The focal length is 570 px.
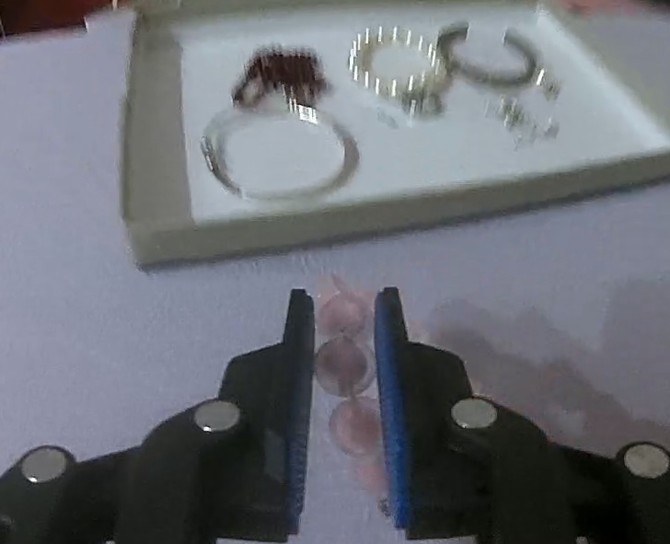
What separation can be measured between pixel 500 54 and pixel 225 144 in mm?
196

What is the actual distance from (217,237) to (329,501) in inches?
4.22

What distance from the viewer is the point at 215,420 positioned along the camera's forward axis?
0.271 feet

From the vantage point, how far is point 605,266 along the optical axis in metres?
0.240

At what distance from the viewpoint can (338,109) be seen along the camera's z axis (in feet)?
0.979

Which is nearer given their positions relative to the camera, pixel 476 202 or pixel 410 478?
pixel 410 478

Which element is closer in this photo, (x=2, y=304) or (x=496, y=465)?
(x=496, y=465)

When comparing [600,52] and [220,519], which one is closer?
[220,519]

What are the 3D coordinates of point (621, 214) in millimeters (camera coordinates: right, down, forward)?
(146, -24, 261)

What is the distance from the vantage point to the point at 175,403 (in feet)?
0.629

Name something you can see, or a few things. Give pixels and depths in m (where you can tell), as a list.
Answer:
- pearl bracelet [394, 62]
- pink bead bracelet [343, 361]
- dark red bead bracelet [279, 80]
- tray [155, 158]: 0.260 m
- metal cuff [490, 57]: 0.342 m
- silver bangle [279, 158]

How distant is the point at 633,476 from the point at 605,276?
0.188 m

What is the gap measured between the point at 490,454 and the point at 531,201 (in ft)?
0.649

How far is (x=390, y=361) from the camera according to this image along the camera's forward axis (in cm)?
10.2

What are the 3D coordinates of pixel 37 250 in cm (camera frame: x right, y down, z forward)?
(-13.2, -0.5, 22.7)

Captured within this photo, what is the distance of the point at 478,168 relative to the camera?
275 millimetres

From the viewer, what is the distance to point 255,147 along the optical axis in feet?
0.901

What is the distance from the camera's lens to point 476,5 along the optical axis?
0.364 m
